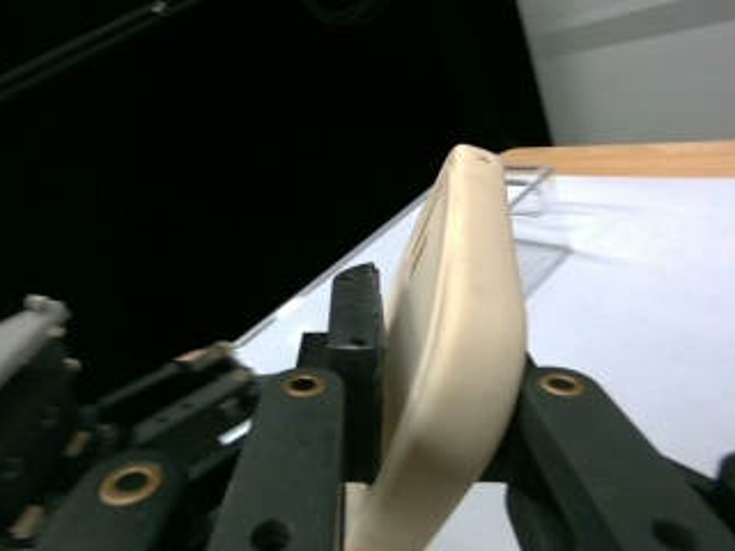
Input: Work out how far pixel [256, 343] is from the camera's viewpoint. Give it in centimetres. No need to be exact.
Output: Approximately 50 centimetres.
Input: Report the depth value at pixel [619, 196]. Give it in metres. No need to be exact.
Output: Approximately 0.43 metres.
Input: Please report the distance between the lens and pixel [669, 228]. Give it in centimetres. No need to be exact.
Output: Approximately 37 centimetres.
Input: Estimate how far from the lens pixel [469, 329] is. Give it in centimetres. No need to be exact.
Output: Approximately 8 centimetres.
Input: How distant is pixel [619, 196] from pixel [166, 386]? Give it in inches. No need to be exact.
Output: Approximately 16 inches.
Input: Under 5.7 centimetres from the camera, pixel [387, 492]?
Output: No.
